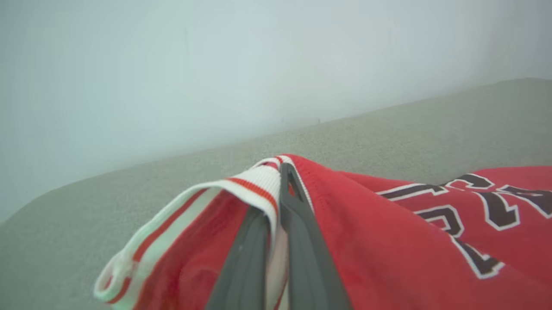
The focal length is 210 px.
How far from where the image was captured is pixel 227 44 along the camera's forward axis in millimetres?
369

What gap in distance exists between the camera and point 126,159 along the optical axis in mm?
459

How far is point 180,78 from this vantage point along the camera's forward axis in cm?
38.7

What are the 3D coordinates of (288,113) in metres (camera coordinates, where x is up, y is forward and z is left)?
(0.117, 0.487, -0.029)

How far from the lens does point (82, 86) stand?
0.353 meters

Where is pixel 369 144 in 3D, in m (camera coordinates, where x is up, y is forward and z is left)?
(0.027, 0.290, -0.129)

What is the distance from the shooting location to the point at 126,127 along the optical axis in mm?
417

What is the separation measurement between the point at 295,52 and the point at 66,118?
0.456m

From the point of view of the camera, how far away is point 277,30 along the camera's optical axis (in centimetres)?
37.5

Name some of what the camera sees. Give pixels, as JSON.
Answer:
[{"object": "jersey", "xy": [366, 241]}]

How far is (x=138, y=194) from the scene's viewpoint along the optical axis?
0.268m

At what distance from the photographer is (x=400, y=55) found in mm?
459

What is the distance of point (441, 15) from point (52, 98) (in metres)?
0.779

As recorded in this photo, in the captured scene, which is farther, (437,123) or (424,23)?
(424,23)

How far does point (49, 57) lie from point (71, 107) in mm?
87

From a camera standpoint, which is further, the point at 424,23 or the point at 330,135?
the point at 424,23

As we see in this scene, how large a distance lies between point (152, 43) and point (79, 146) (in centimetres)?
27.0
